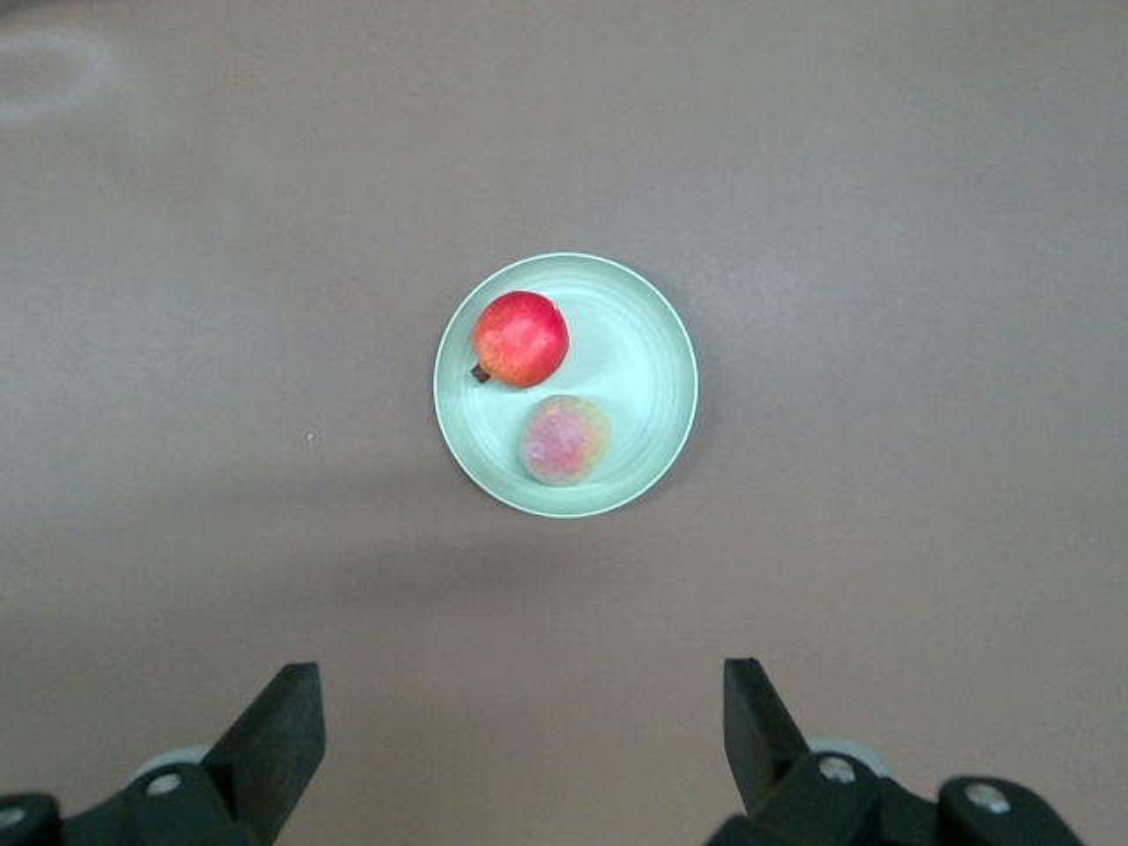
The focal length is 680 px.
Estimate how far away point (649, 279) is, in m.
0.597
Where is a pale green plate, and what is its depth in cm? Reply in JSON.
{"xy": [653, 363], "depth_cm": 59.7}
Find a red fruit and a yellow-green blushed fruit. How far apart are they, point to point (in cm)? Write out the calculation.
Red fruit: at (522, 337), depth ≈ 53.7 cm
Yellow-green blushed fruit: at (566, 439), depth ≈ 54.8 cm
Offset in the image plane ≈ 8.8 cm
Depth offset = 54.8 - 53.7 = 1.1 cm
Distance = √(offset in the image plane² + depth offset²) = √(8.8² + 1.1²) = 8.9 cm
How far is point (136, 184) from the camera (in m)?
0.616
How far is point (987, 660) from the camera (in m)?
0.602
